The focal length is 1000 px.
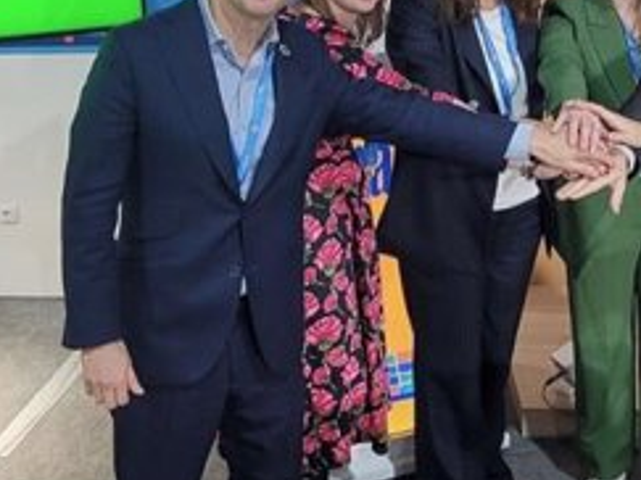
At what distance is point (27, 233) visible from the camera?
472cm

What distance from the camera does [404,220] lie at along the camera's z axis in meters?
2.52

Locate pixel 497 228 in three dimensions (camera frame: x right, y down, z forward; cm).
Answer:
(44, -3, 252)

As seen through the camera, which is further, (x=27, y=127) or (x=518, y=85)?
(x=27, y=127)

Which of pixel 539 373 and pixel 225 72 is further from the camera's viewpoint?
pixel 539 373

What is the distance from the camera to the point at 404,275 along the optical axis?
2.58 m

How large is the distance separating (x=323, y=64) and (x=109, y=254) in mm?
561

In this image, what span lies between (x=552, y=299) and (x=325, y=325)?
92.2 inches

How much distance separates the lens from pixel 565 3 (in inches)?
97.5

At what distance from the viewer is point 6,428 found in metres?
3.58

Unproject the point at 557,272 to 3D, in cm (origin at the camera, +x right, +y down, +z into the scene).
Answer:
(107, 15, 453)

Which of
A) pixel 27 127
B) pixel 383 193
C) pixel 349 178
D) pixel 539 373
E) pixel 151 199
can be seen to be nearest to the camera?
pixel 151 199

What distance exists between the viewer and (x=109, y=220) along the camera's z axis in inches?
72.0

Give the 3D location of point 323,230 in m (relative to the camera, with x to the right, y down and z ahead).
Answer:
(0.01, -0.02, 2.20)

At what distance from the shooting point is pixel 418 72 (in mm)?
2456

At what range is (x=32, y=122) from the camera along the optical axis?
4559 mm

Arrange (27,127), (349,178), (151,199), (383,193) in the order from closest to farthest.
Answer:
(151,199)
(349,178)
(383,193)
(27,127)

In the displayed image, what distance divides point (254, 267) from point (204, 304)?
0.38ft

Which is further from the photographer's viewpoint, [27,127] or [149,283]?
[27,127]

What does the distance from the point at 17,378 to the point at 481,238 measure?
2249 mm

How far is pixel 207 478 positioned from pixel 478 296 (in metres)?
1.16

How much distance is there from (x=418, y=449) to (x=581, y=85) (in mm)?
1110

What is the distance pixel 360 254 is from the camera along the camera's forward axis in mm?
2323
